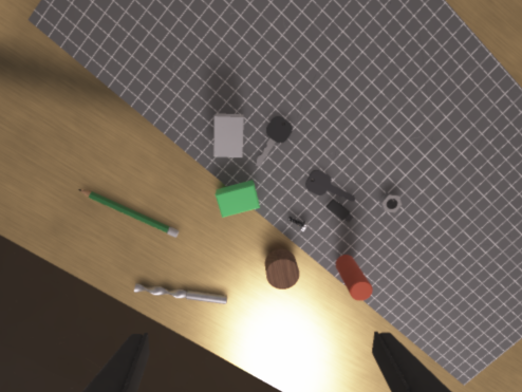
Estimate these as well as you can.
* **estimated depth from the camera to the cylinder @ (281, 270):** 42.0 cm
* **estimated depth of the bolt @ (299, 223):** 42.7 cm
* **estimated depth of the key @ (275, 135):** 40.5 cm
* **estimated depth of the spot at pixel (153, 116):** 39.7 cm
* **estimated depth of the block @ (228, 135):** 37.0 cm
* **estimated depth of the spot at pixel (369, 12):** 38.2 cm
